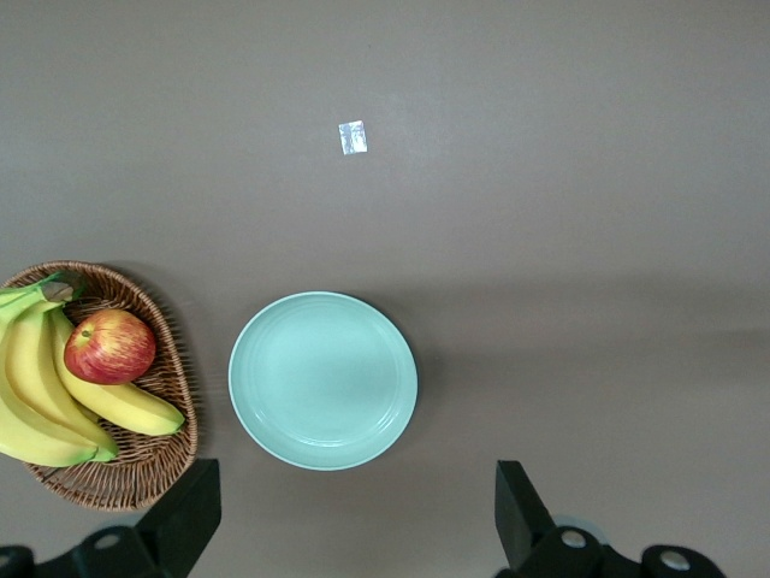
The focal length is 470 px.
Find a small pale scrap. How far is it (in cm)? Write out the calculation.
Position in the image: (351, 131)
Opposite edges: (350, 121), (355, 154)
Size in the image = sqrt((355 - 350)^2 + (154 - 121)^2) = 33 px
True size: about 3.1 cm
Distance = focal length * true size / size in the image = 470 * 3.1 / 33 = 44.2 cm
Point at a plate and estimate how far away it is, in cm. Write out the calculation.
Position in the image: (325, 372)
Opposite edges: (229, 380), (416, 380)
Size in the image = 416 - 229 = 187 px
True size: about 19.8 cm
Distance = focal length * true size / size in the image = 470 * 19.8 / 187 = 49.8 cm
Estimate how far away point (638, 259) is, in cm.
47.7
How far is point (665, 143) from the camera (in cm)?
45.4
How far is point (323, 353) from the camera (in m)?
0.503
